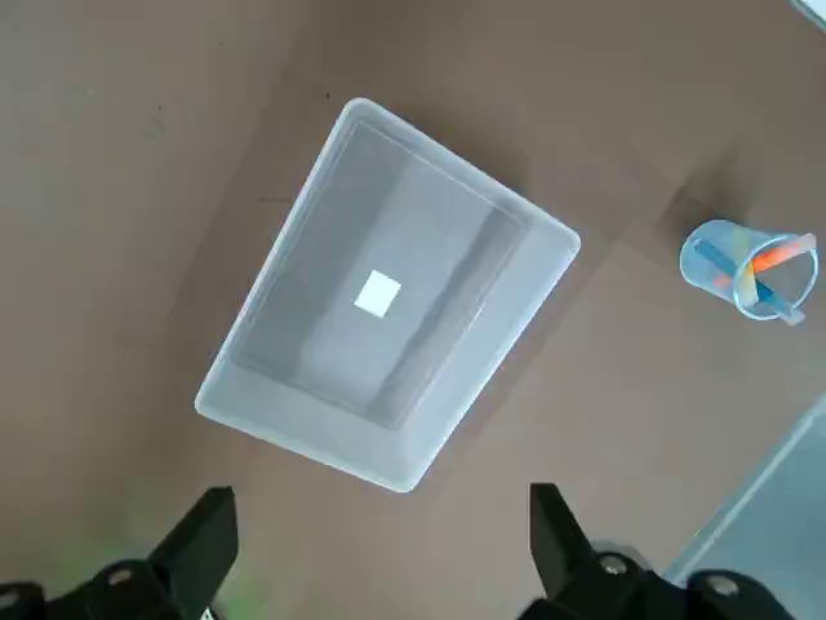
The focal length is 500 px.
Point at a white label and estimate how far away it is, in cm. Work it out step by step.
Location: (380, 289)
Edge pixels: (368, 311), (387, 277)
Apparent size = sqrt((387 - 368)**2 + (311 - 277)**2) = 39 px
Actual size ~ 4.4 cm
Depth = focal length * actual size / apparent size = 500 * 4.4 / 39 = 56.4 cm
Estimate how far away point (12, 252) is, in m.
0.490
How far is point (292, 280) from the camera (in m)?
0.538
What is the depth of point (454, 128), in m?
0.502
